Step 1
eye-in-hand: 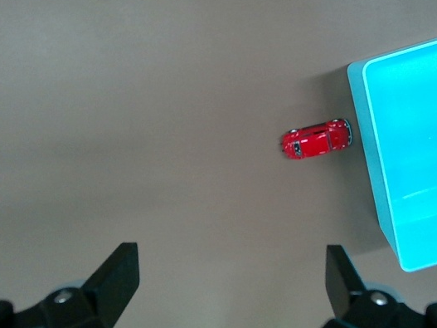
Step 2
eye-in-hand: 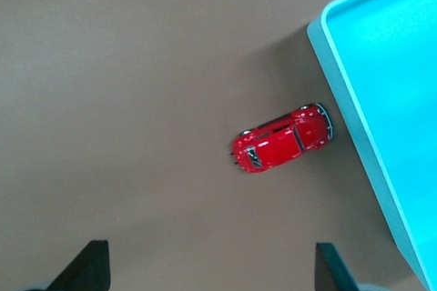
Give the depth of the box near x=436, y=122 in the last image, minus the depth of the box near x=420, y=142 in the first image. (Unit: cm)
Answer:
-13 centimeters.
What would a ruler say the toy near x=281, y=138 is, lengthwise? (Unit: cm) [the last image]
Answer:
Approximately 11 centimeters.
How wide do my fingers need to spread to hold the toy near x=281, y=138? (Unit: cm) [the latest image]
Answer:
Approximately 5 centimeters.
